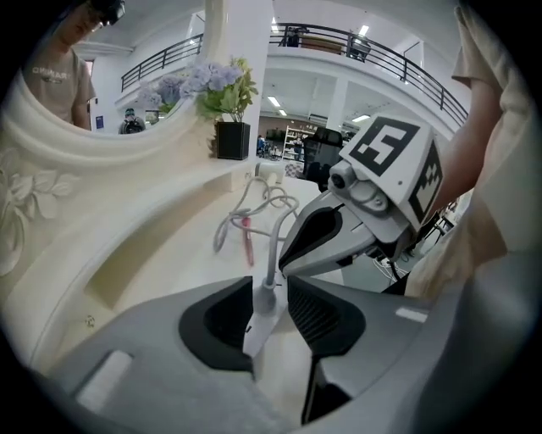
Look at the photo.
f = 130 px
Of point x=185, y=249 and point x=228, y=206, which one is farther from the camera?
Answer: Point x=228, y=206
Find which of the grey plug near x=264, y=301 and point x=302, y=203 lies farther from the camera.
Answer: Point x=302, y=203
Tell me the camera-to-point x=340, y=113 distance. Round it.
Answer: Around 199 cm
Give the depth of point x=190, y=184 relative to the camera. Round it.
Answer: Around 21 cm
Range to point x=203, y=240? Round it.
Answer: Around 23 cm
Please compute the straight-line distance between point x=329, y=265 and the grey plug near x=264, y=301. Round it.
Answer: Around 9 cm
